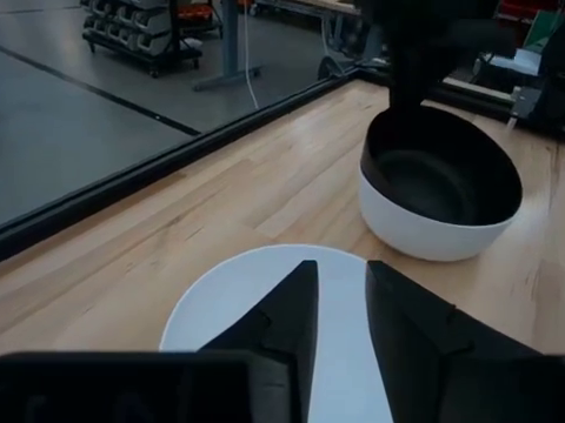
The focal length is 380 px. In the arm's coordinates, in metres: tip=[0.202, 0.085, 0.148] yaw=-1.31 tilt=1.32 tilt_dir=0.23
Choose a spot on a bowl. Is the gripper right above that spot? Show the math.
Bowl: at (439, 175)
Going straight down, the gripper lands: below the image
Gap right in the image ≈ 0.144 m
Gap up in the image ≈ 0.288 m
Image right, in the arm's axes = (cos(yaw), sin(yaw)) = (cos(-1.31), sin(-1.31)) = (0.258, -0.966)
Image up, in the arm's axes = (-sin(yaw), cos(yaw)) = (0.966, 0.258)
Move = gap right · image right + gap up · image up = 0.144 · (0.258, -0.966) + 0.288 · (0.966, 0.258) = (0.315, -0.065) m
Goal = tip + move = (0.202, 0.085) + (0.315, -0.065) = (0.517, 0.020) m
Length of the move = √(0.315² + (-0.065)²) = 0.322 m
Lined up (within 0.02 m)? 0.322 ≥ 0.02, so no
